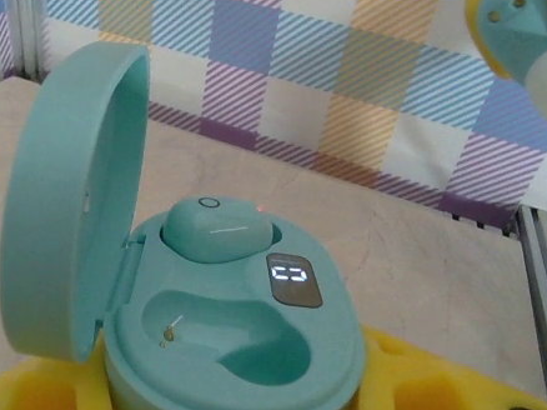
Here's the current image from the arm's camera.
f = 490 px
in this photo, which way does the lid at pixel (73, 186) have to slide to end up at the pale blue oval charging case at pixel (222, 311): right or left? right
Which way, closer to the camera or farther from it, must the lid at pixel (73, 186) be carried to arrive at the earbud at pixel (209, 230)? farther
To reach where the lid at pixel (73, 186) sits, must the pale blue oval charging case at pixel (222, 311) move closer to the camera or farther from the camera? closer
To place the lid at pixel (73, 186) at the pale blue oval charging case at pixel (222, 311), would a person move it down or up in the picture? down
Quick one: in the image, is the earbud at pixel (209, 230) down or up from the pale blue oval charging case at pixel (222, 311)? up
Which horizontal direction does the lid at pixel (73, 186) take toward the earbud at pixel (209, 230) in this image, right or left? right
